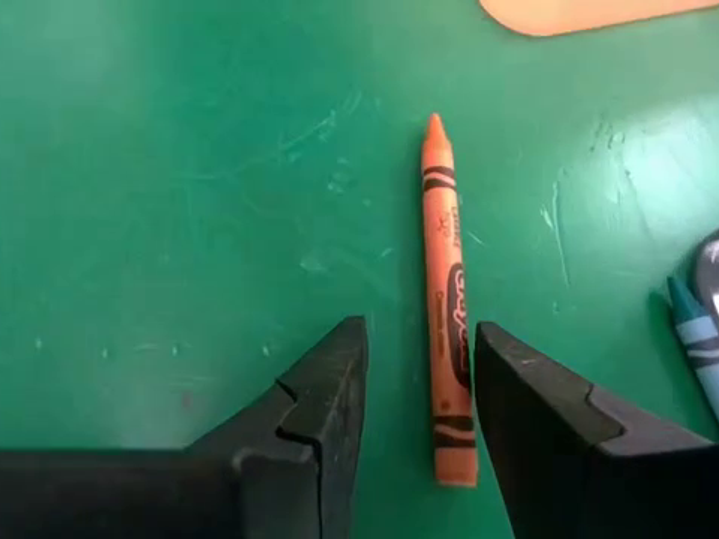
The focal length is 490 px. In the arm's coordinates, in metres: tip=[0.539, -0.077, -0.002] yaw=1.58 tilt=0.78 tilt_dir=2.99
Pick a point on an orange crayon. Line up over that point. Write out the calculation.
Orange crayon: at (447, 300)
Where the gripper would land: (429, 347)
Gap right in the picture ≈ 0.002 m
Gap up in the picture ≈ 0.008 m
Picture right, in the arm's axes = (cos(yaw), sin(yaw)) = (cos(1.58), sin(1.58)) = (-0.009, 1.000)
Picture up, in the arm's axes = (-sin(yaw), cos(yaw)) = (-1.000, -0.009)
Move = gap right * picture right + gap up * picture up = 0.002 * (-0.009, 1.000) + 0.008 * (-1.000, -0.009) = (-0.008, 0.002) m
Target = tip + move = (0.539, -0.077) + (-0.008, 0.002) = (0.531, -0.075) m
Distance to move = sqrt((-0.008)^2 + 0.002^2) = 0.008 m
Lined up already (within 0.02 m)? 0.008 < 0.02, so yes
